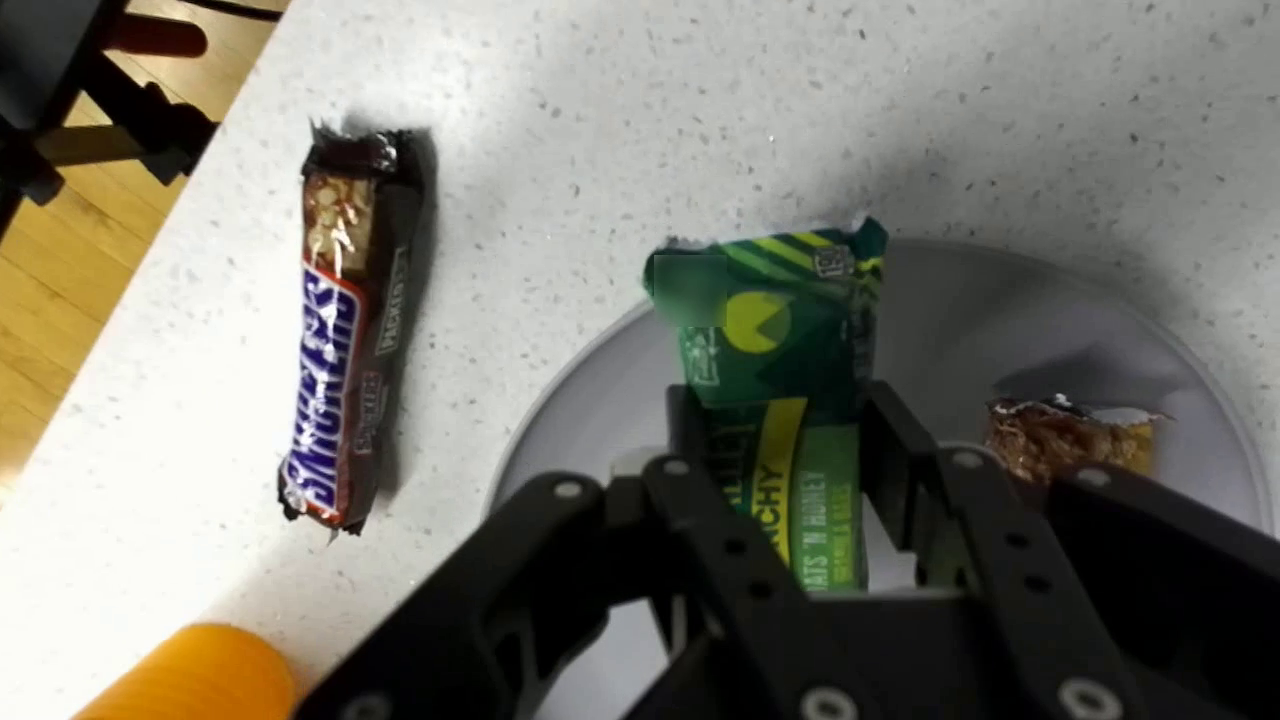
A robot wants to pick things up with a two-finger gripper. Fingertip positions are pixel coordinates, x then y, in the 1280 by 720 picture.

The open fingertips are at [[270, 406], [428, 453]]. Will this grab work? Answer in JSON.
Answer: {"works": true}

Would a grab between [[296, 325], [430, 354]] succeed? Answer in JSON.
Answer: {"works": true}

